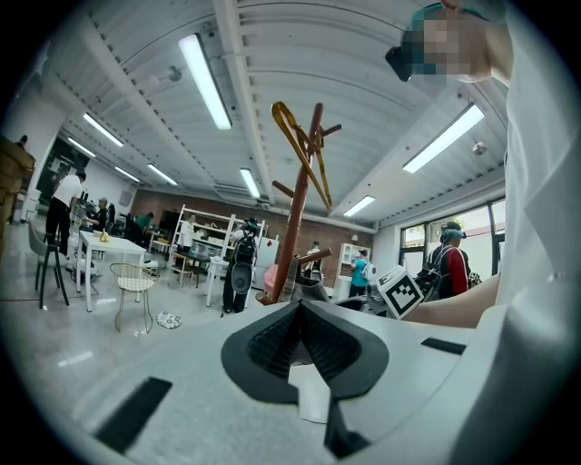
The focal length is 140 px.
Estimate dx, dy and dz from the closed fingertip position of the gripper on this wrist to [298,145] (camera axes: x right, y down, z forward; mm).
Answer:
(0, -222, 130)

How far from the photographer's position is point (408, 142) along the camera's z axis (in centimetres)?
138.0

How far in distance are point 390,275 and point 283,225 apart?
4.20 metres

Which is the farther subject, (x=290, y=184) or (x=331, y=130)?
(x=290, y=184)

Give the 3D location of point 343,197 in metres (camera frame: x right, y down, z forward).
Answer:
(1.334, -0.947, 3.527)

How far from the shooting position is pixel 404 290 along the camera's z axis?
0.643 ft

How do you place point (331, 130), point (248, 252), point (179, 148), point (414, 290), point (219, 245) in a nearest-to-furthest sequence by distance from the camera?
point (414, 290) → point (331, 130) → point (248, 252) → point (179, 148) → point (219, 245)

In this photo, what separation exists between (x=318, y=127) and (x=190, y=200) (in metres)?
5.71

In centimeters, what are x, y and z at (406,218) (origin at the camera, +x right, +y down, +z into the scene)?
(317.7, -40.2, 325.6)

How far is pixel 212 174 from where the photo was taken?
3514 millimetres

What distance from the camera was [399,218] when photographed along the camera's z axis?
349.4cm

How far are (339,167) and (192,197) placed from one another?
5119mm

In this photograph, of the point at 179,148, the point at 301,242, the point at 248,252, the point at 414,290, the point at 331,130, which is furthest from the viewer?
the point at 301,242

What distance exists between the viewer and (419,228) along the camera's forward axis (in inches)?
120.40

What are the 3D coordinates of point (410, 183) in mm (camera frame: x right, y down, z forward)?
(2357, -986, 2200)

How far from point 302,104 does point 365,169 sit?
1.59 m

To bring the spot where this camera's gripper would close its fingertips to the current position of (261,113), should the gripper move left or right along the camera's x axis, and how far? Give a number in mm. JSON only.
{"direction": "left", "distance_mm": 458}

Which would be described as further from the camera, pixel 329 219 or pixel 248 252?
pixel 329 219

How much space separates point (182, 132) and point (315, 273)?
428.6cm

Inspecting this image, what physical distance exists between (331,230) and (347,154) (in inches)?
112.08

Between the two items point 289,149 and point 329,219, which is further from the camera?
point 329,219

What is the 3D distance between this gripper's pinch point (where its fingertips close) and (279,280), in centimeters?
22.2

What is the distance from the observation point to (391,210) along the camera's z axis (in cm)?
352.3

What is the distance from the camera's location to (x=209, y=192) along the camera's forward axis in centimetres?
443.4

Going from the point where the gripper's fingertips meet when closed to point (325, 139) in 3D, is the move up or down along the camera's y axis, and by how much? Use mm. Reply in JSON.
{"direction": "up", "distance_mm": 1477}

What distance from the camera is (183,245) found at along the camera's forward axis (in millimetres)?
2868

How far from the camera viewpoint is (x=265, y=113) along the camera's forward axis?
153.5 cm
